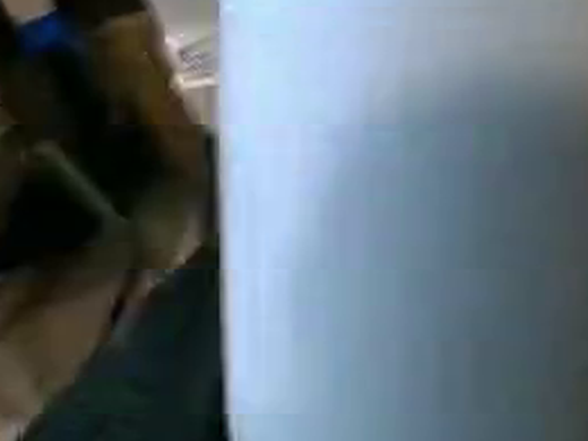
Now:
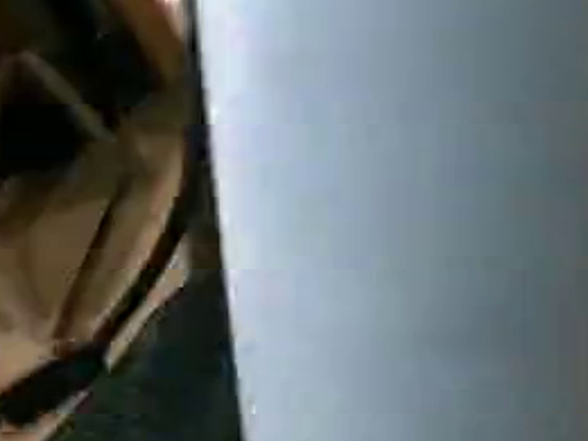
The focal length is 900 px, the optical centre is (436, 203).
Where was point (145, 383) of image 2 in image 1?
on the gripper
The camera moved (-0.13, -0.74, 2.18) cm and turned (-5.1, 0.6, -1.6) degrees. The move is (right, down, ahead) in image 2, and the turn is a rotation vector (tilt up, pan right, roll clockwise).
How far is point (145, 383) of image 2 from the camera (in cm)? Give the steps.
In image 1: it moves with the camera, so can't triangulate
Estimated depth ≈ 7.8 cm
